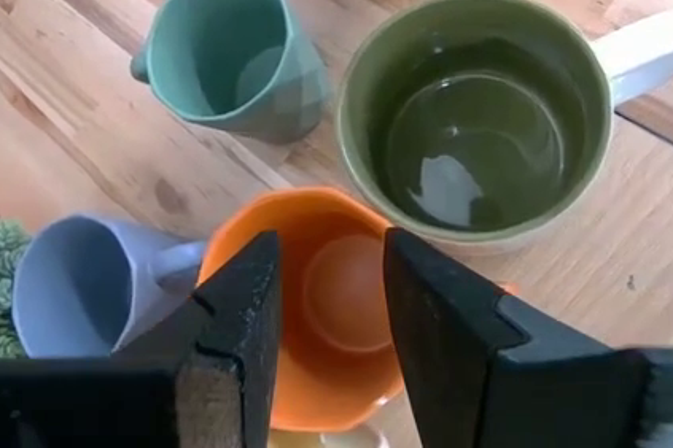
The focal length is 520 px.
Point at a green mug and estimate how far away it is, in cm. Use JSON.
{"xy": [484, 92], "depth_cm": 26.6}
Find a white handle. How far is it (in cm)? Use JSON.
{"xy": [646, 51], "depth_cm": 17.6}
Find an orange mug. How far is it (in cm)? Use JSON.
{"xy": [338, 370], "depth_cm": 24.2}
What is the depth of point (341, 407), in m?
0.184
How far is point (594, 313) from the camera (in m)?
0.236
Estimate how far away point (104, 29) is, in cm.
43.9
